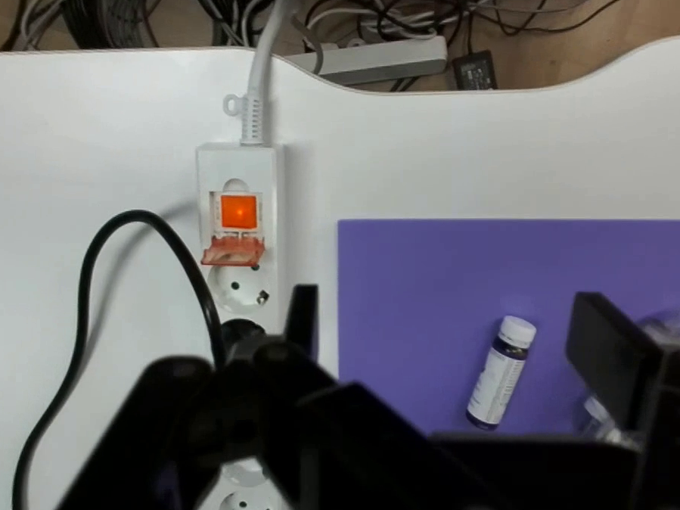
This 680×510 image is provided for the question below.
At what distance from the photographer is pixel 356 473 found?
0.083 m

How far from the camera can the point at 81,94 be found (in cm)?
36.2

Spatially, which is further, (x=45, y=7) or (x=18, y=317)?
(x=45, y=7)

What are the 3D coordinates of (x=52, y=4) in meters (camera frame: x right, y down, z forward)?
(-0.579, -0.504, 1.123)

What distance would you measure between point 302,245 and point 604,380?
0.258m

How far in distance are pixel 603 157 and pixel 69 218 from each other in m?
0.359

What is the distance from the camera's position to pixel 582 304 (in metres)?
0.156

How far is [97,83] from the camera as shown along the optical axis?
1.180 ft

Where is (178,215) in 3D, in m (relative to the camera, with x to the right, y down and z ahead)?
(-0.110, -0.027, 0.379)

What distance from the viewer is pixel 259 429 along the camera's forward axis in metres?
0.117

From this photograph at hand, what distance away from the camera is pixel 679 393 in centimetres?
9.9

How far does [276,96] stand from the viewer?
0.356m

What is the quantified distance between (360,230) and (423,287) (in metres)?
0.059

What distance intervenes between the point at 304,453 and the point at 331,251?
283 mm

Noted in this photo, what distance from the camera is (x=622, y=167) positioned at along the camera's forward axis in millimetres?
358

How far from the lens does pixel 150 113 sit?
0.363 m

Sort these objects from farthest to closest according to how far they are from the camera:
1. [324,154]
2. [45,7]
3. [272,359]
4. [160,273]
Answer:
[45,7] → [160,273] → [324,154] → [272,359]

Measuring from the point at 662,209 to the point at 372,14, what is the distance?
77.4 cm

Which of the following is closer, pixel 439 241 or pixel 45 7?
pixel 439 241

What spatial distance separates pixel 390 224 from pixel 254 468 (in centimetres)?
19.1

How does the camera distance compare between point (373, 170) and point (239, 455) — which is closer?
point (239, 455)

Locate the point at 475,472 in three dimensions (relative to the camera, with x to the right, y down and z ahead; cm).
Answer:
(2.1, 3.3, 8.5)

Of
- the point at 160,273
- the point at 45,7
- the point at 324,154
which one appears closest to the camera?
the point at 324,154
